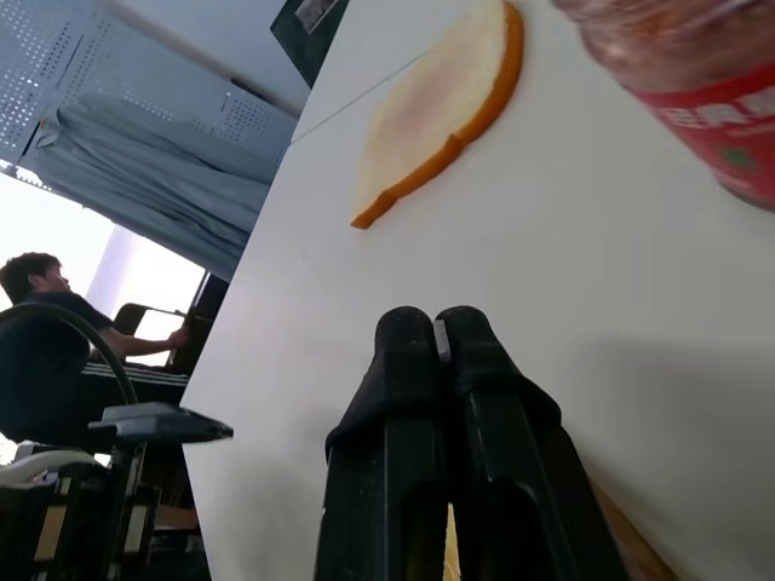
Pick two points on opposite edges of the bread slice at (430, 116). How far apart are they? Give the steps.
Real size ≈ 14.0 cm
Opposite edges: (357, 192), (522, 24)
Apparent size = √((522 − 357)² + (192 − 24)²) = 235 px
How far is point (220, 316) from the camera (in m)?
0.61
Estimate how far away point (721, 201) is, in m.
0.13
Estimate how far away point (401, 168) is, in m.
0.28
